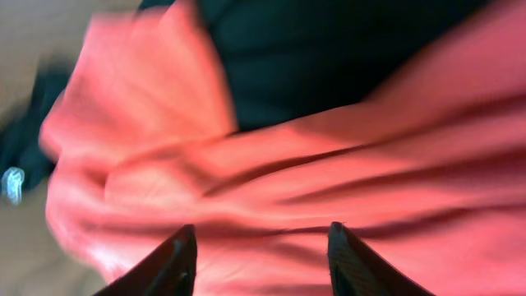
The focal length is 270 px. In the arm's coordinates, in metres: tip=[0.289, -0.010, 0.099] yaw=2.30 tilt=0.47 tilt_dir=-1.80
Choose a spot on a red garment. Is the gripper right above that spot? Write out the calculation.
Red garment: at (400, 164)
Going straight down, the gripper lands at: (301, 188)
Offset right in the image ≈ 0.065 m
Offset up in the image ≈ 0.020 m
Image right, in the arm's axes = (cos(yaw), sin(yaw)) = (cos(2.30), sin(2.30)) = (-0.666, 0.746)
Image up, in the arm's axes = (-sin(yaw), cos(yaw)) = (-0.746, -0.666)
Move = offset right · image right + offset up · image up = 0.065 · (-0.666, 0.746) + 0.020 · (-0.746, -0.666) = (-0.058, 0.035) m
Target = tip + move = (0.289, -0.010) + (-0.058, 0.035) = (0.231, 0.025) m
Length of the move = √((-0.058)² + 0.035²) = 0.068 m
Lined up (within 0.02 m)? 0.068 ≥ 0.02, so no
